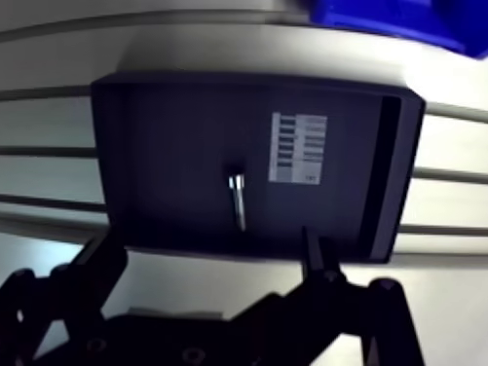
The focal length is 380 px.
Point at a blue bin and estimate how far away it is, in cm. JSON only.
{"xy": [473, 27], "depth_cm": 17.6}
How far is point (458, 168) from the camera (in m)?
0.260
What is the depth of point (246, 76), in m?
0.223
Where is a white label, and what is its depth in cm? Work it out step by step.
Position in the image: (298, 136)
Edge pixels: (270, 146), (324, 150)
Size in the image = √((324 - 270)² + (150 - 146)²) = 54 px
True size ≈ 3.6 cm
Depth = focal length × true size / size in the image = 380 × 3.6 / 54 = 25.3 cm
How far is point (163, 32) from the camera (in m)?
0.222
